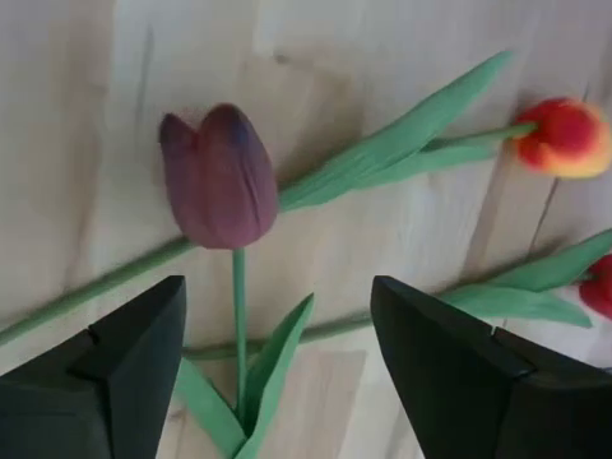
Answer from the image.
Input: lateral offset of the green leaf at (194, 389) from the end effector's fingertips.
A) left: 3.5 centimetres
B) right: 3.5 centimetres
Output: A) left: 3.5 centimetres
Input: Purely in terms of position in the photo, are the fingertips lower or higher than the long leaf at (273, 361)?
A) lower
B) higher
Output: B) higher
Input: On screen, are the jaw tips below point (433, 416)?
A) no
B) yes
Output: A) no
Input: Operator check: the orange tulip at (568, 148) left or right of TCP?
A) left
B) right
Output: B) right
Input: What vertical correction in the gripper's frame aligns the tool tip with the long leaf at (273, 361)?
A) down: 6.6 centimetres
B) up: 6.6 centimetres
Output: A) down: 6.6 centimetres
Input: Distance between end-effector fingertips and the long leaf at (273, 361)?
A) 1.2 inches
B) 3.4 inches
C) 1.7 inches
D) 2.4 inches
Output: B) 3.4 inches
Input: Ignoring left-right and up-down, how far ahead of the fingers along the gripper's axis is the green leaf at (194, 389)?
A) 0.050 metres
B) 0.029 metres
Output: A) 0.050 metres
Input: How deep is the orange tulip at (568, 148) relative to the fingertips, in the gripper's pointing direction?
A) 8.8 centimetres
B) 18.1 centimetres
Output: A) 8.8 centimetres
